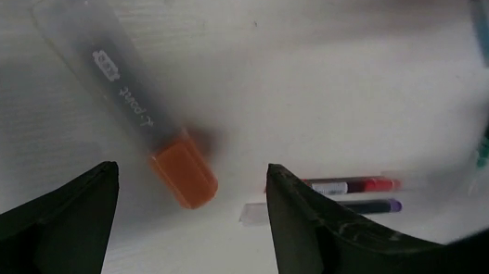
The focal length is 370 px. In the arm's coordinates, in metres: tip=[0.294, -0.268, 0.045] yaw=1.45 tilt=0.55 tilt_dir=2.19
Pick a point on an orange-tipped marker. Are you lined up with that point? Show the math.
Orange-tipped marker: at (132, 94)
Spot straight below the gripper: (176, 150)
Gap right in the image ≈ -0.015 m
Gap up in the image ≈ 0.026 m
Image right, in the arm's axes = (cos(yaw), sin(yaw)) = (cos(1.45), sin(1.45)) = (0.121, 0.993)
Image up, in the arm's axes = (-sin(yaw), cos(yaw)) = (-0.993, 0.121)
Move = gap right × image right + gap up × image up = -0.015 × (0.121, 0.993) + 0.026 × (-0.993, 0.121) = (-0.028, -0.012) m
New position = tip + move = (0.294, -0.268) + (-0.028, -0.012) = (0.266, -0.280) m
Length of the move = √((-0.028)² + (-0.012)²) = 0.030 m
Lined up (within 0.02 m)? 0.030 ≥ 0.02, so no
